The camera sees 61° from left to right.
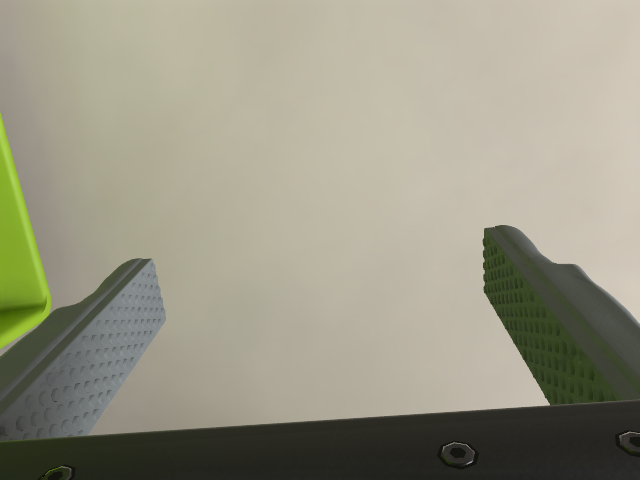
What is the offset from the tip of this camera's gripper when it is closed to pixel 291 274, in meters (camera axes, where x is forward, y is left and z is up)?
(0.439, 0.032, -0.028)

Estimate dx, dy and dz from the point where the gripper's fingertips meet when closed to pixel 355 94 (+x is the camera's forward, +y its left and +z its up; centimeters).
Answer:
(38.6, -3.8, 16.5)

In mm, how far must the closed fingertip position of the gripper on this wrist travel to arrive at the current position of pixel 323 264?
433

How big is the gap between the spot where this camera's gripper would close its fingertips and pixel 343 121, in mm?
418

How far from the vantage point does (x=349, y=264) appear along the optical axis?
616 mm

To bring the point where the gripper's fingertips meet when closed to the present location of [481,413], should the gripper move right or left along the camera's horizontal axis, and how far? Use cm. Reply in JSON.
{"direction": "right", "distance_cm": 2.2}

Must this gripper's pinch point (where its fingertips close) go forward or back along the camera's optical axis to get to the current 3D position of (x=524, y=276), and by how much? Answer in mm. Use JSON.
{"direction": "back", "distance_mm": 48}

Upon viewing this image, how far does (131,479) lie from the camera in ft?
0.22

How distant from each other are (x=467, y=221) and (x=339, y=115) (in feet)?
0.59

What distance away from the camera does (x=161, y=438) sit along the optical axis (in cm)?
7.4

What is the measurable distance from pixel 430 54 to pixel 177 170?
0.982ft

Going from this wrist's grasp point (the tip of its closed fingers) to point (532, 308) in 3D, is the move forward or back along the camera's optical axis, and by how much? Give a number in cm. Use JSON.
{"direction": "back", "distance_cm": 5.3}

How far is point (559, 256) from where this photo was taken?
1.946ft

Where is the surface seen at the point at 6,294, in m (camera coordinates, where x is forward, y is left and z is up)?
(0.584, 0.338, -0.059)

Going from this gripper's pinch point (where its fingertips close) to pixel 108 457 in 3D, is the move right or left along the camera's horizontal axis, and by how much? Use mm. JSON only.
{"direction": "left", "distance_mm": 27}

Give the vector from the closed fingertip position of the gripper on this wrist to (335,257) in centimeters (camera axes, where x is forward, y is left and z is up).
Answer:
(43.0, -1.8, -0.8)

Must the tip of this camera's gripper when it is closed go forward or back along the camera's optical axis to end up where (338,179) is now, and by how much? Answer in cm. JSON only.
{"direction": "forward", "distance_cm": 40.9}

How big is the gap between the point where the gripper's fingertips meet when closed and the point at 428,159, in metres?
0.42

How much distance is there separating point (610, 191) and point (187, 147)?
457mm

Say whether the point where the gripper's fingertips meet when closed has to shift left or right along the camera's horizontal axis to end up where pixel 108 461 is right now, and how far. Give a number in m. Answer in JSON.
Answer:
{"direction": "left", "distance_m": 0.027}
